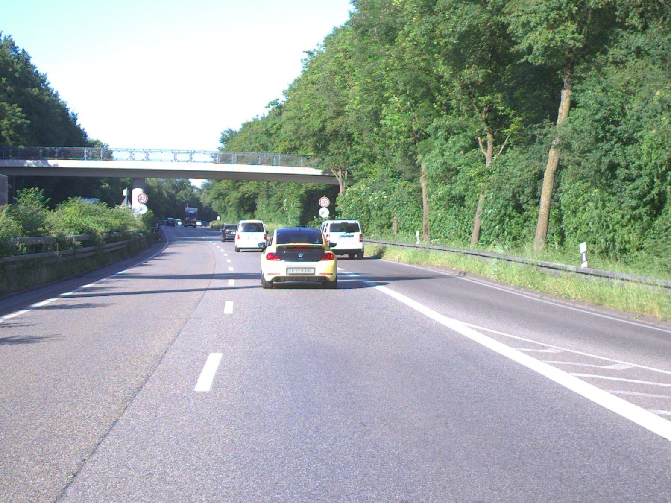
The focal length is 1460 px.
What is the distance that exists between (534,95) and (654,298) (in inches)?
958

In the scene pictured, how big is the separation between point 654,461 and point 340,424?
2644 millimetres

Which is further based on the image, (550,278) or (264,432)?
(550,278)

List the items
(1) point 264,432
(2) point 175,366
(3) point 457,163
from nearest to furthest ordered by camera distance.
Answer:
(1) point 264,432 < (2) point 175,366 < (3) point 457,163

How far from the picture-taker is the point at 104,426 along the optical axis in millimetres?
11014

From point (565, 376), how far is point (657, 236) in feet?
74.9

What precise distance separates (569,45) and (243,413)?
3074cm

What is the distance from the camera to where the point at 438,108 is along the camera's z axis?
67.6 metres

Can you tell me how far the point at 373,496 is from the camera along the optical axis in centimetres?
820

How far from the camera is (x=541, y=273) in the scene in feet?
118

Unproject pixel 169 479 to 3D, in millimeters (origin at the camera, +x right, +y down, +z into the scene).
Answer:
(-1000, 1366, 8819)

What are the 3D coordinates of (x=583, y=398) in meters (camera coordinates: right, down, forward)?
(2.21, 1.30, 13.03)

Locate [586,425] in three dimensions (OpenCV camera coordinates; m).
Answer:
(1.93, 1.33, 11.26)

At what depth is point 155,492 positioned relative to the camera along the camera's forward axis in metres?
8.29

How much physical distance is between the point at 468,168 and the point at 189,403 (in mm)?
54466

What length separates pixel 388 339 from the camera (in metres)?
19.6

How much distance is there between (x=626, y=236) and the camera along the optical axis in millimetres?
38098

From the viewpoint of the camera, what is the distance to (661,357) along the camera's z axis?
60.9ft

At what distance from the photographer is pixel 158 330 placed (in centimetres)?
2053

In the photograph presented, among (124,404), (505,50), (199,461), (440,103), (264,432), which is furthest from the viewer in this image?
(440,103)

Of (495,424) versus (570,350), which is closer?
(495,424)

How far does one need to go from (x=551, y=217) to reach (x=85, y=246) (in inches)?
637
